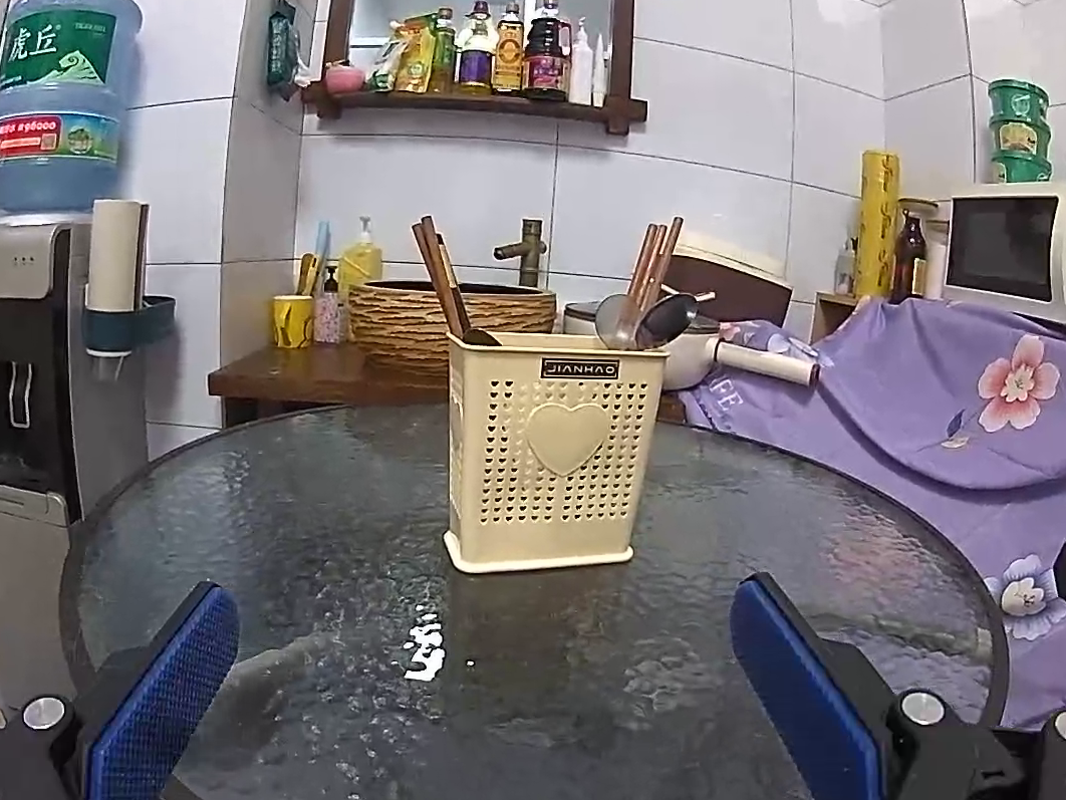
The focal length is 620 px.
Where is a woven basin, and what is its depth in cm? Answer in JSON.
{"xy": [394, 316], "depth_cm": 100.6}
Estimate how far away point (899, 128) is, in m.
1.210
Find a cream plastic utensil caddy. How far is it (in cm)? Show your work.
Location: (550, 416)
Edge pixels: (449, 451), (647, 455)
Apparent size = sqrt((647 - 449)^2 + (455 - 451)^2) = 198 px
Actual size ≈ 13.8 cm
Distance = focal length * actual size / apparent size = 620 * 13.8 / 198 = 43.2 cm
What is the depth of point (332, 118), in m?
1.311
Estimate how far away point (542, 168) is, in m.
1.341
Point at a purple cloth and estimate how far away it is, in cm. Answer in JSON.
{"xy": [1002, 430], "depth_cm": 68.2}
